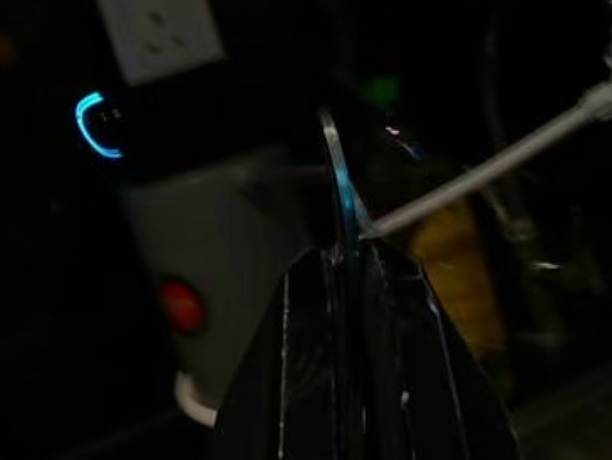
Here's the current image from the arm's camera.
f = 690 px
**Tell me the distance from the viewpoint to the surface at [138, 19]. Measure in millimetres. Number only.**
530

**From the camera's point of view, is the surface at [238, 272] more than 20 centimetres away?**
Yes

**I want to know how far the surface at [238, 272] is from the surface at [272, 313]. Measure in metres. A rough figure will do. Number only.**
0.36

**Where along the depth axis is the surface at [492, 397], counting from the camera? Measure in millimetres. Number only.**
74

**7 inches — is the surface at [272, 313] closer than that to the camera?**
Yes

